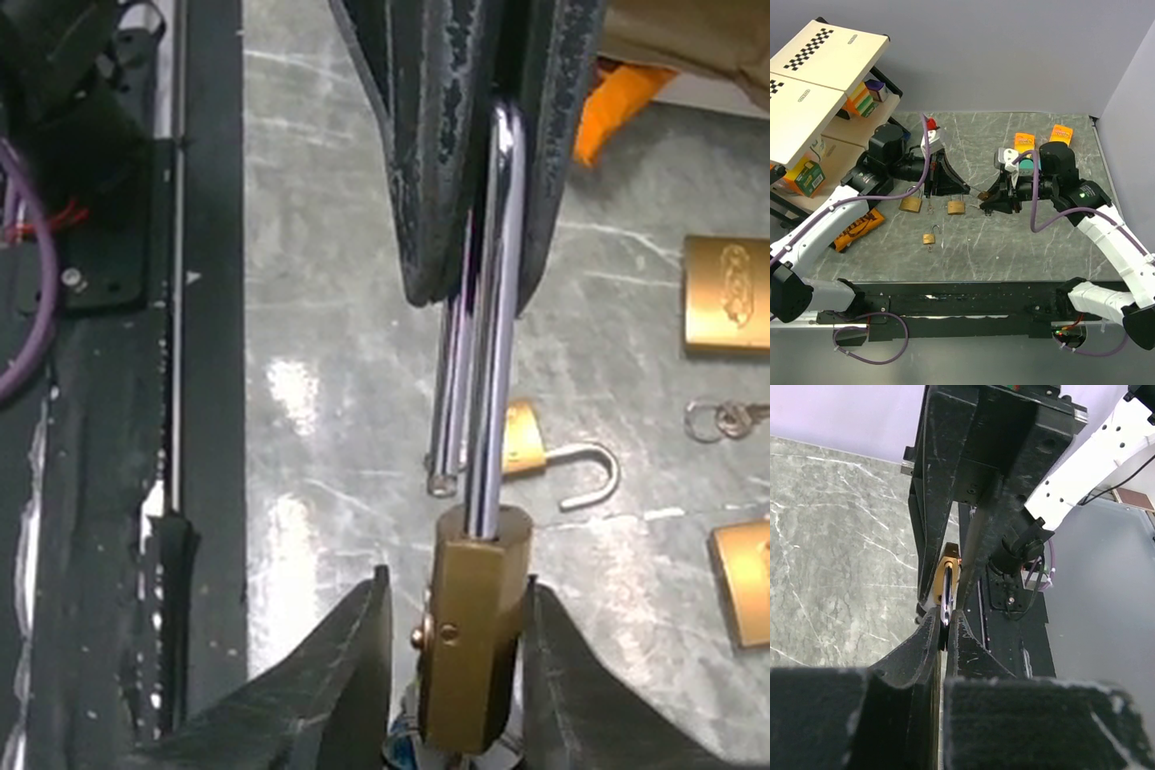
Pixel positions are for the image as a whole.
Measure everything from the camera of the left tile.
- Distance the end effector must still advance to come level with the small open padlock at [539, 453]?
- approximately 22 cm
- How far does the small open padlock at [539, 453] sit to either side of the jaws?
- right 3 cm
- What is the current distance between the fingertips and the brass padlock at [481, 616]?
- approximately 4 cm
